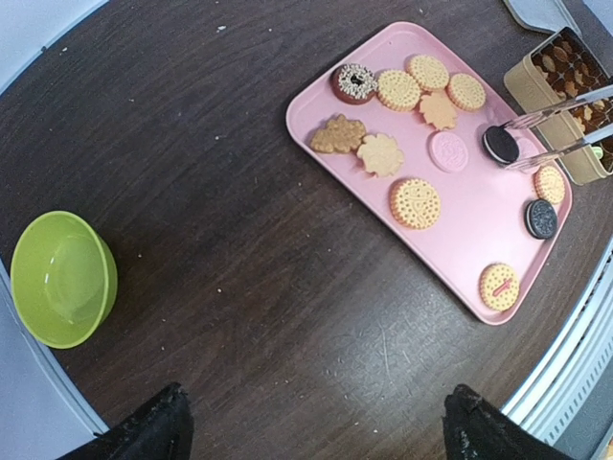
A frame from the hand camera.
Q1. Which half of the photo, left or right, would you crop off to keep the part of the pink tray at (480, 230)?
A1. Left.

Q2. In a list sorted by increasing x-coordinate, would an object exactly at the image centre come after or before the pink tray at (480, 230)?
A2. Before.

